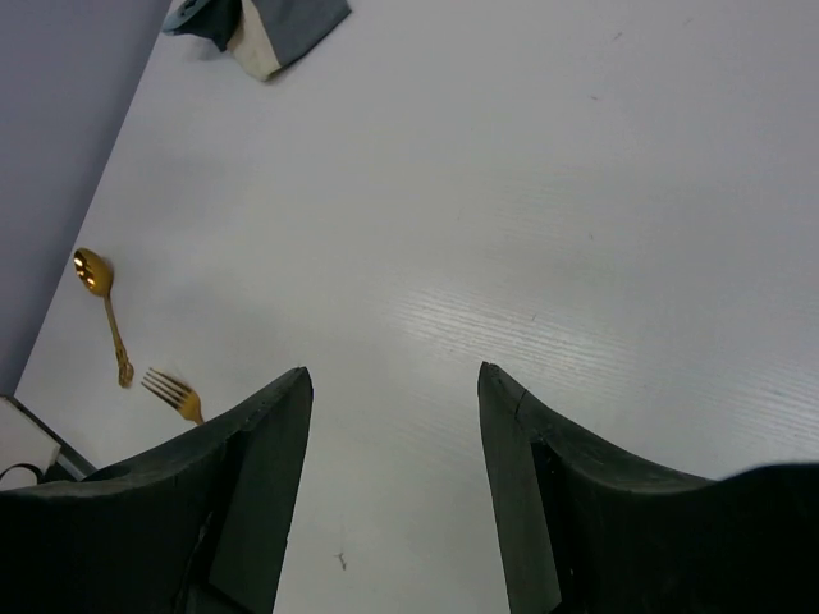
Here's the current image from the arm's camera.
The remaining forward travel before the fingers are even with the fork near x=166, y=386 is 0.19 m.
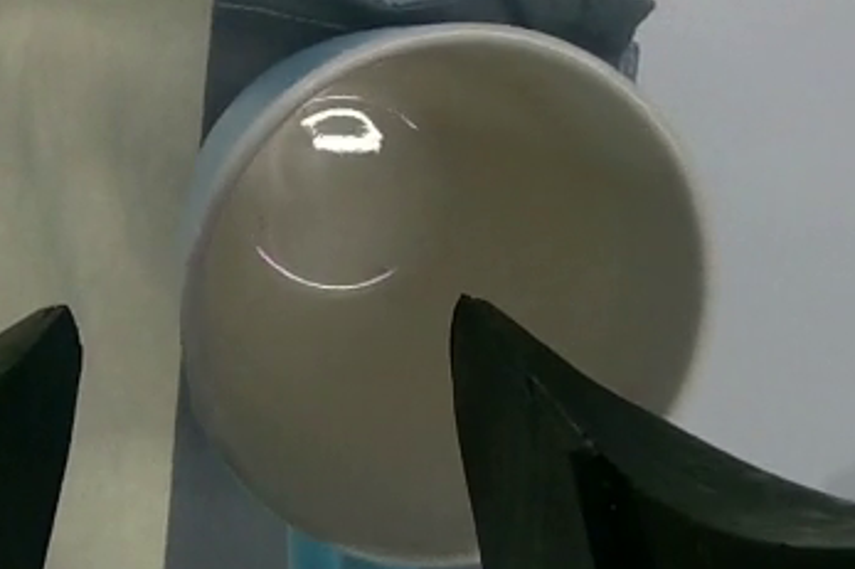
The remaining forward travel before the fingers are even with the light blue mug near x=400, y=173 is 0.07 m.
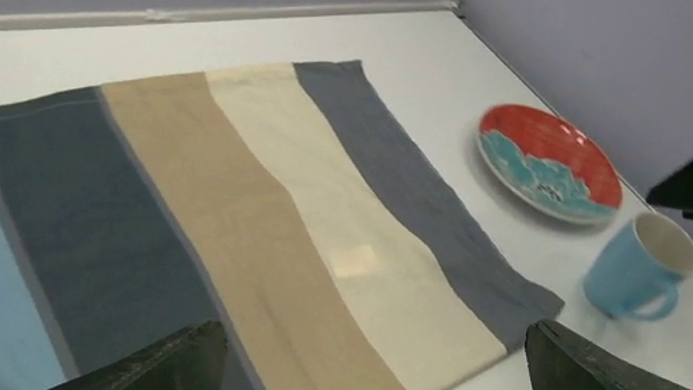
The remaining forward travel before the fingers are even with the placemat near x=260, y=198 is 0.29 m.
